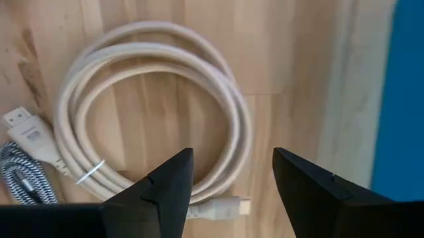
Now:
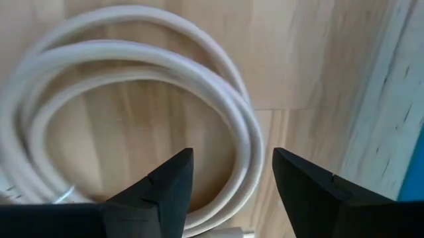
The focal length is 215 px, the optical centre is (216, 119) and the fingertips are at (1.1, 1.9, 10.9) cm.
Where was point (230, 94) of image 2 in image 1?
[224, 82]
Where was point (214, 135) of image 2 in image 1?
[212, 116]
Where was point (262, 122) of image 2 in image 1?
[249, 105]
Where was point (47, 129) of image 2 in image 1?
[87, 114]
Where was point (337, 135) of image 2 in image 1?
[311, 115]
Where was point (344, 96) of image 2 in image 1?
[312, 82]
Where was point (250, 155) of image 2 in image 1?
[240, 132]
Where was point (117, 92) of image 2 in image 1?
[138, 82]
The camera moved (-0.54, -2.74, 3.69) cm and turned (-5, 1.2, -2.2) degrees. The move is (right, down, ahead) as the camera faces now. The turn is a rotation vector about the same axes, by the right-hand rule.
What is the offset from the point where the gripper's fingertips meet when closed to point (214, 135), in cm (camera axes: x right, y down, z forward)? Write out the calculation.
Same point in image 1: (212, 116)
Lens distortion: small
With the camera's turn undone = (212, 116) rotated by (5, -1.2, 2.2) degrees = (208, 97)
Shift in y = 97 - 135 = -38 px
Pixels from centre = 97 - 119 = -22 px
Depth = (focal length · move down - pixels from centre · move ahead) / shift = (215 · (-2.74) - (-22) · 3.69) / (-38) = (-589.1 - (-81.18)) / (-38) = -507.92 / (-38) = 13.4 cm
Right of the camera = (x - centre x) · depth / focal length = (214 - 216) · 13.4 / 215 = -0.1 cm
Down from the camera = (y - centre y) · depth / focal length = (135 - 119) · 13.4 / 215 = 1.0 cm
From the fingertips = (right, down, depth) - fingertips = (-0.1, 1.0, 13.4) - (1.1, 1.9, 10.9) = (-1.2, -0.9, 2.5) cm
Between the fingers? no
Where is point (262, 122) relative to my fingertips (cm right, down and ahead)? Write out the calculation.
Same point in image 1: (249, 105)
Lens distortion: small
With the camera's turn undone = (249, 105) rotated by (5, -1.2, 2.2) degrees = (246, 87)
Shift in y = 87 - 122 = -35 px
Pixels from centre = 87 - 119 = -32 px
Depth = (focal length · move down - pixels from centre · move ahead) / shift = (215 · (-2.74) - (-32) · 3.69) / (-35) = (-589.1 - (-118.08)) / (-35) = -471.02 / (-35) = 13.5 cm
Right of the camera = (x - centre x) · depth / focal length = (262 - 216) · 13.5 / 215 = 2.9 cm
Down from the camera = (y - centre y) · depth / focal length = (122 - 119) · 13.5 / 215 = 0.2 cm
From the fingertips = (right, down, depth) - fingertips = (2.9, 0.2, 13.5) - (1.1, 1.9, 10.9) = (1.8, -1.7, 2.6) cm
Between the fingers? no
